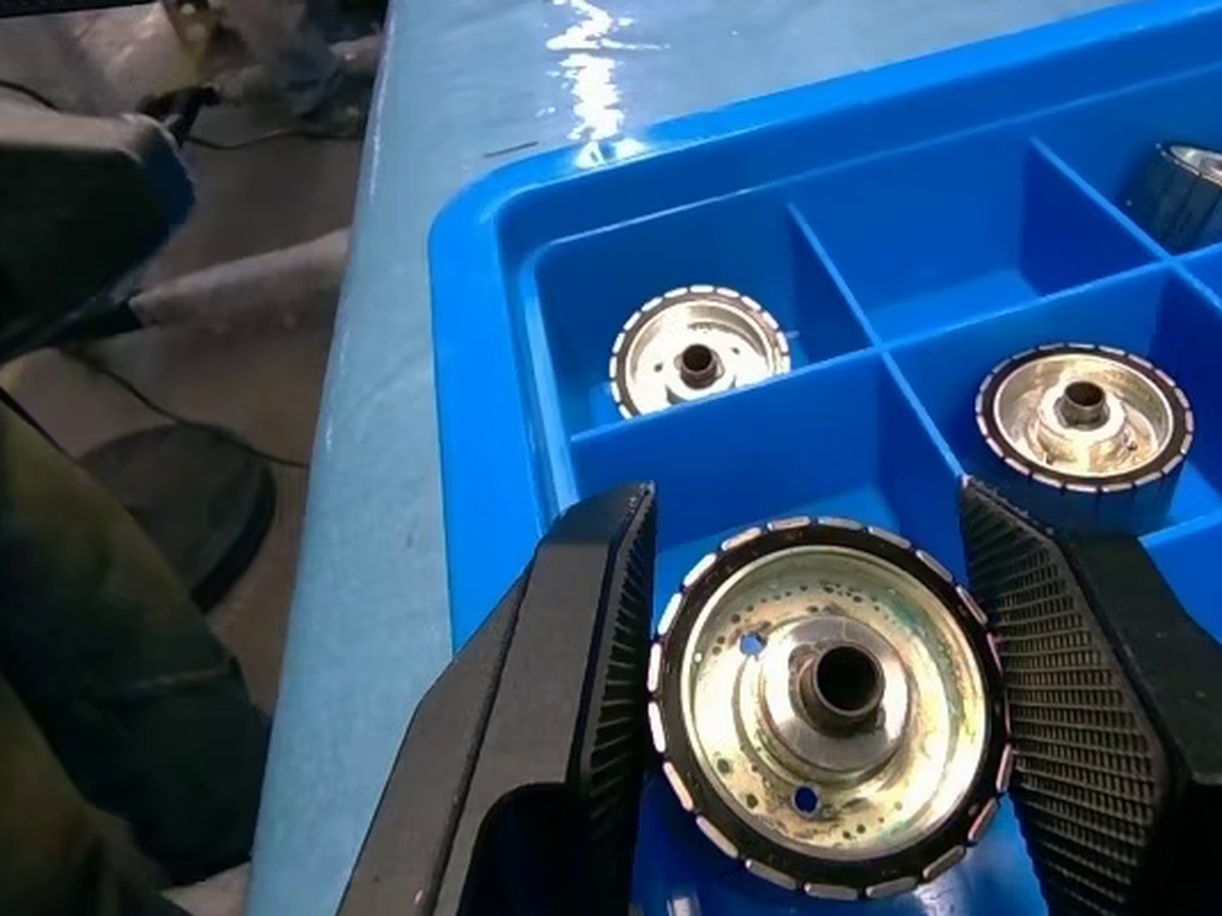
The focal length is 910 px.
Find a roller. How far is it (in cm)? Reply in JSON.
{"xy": [827, 704], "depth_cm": 9.0}
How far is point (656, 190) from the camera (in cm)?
17.3
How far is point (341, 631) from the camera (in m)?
0.176
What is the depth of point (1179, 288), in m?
0.162
